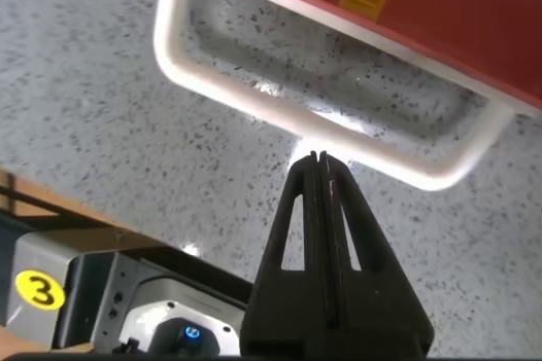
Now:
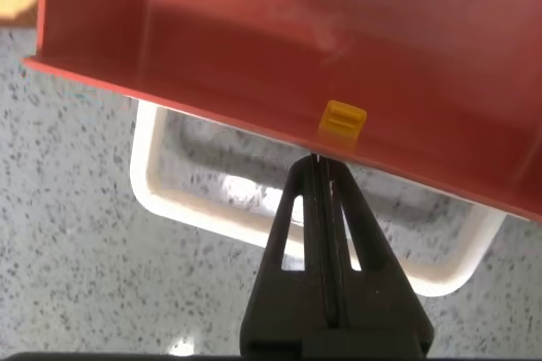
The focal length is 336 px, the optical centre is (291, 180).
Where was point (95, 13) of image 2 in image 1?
out of view
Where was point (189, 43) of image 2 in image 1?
out of view
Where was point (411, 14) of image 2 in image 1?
out of view
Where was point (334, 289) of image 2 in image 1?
on the gripper
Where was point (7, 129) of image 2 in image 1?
out of view
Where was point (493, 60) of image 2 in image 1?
out of view
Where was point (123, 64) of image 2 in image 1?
out of view
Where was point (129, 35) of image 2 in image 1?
out of view
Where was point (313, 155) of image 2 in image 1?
on the gripper
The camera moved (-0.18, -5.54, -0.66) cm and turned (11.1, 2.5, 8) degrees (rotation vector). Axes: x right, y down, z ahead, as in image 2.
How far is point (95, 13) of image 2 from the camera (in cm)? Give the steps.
Same point in image 1: out of view, so can't triangulate
Depth: about 11.9 cm
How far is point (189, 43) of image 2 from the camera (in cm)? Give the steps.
Same point in image 1: out of view, so can't triangulate
Depth: about 14.8 cm
